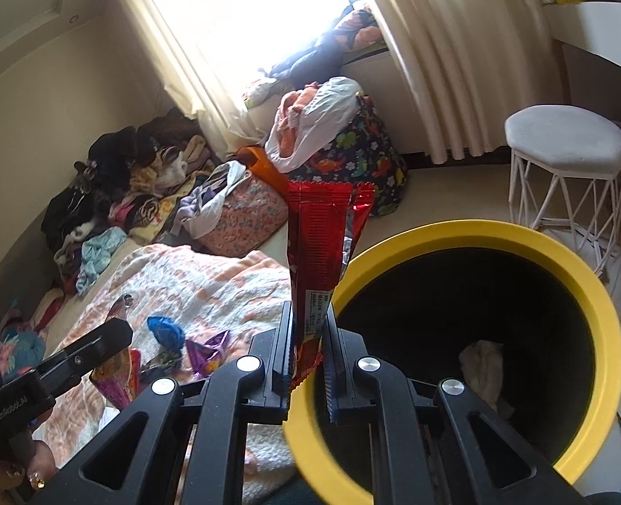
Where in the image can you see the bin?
(597, 306)

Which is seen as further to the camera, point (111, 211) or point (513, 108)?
point (111, 211)

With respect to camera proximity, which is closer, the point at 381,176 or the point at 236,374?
the point at 236,374

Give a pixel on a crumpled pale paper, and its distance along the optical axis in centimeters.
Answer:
(485,365), 25.9 centimeters

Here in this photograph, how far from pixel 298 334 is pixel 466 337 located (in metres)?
0.280

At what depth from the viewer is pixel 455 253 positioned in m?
0.244

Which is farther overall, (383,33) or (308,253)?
(383,33)

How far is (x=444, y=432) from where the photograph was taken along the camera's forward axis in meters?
0.057

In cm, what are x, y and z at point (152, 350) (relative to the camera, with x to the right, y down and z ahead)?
(-24.6, 15.6, 36.0)

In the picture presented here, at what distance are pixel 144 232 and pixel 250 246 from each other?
713mm

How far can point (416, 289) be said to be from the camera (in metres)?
0.268

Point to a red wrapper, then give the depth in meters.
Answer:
(317, 253), 0.095 meters

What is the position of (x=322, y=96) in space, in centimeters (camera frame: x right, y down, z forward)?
(4.7, -61.0, 95.3)

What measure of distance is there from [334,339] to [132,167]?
1856mm

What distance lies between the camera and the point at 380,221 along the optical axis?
118.7cm

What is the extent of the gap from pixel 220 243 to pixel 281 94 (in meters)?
0.940

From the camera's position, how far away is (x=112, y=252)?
119.6 cm

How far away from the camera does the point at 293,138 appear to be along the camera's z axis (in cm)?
105.4

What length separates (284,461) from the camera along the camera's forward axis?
0.635 ft

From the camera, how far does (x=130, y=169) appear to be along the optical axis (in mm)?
1435
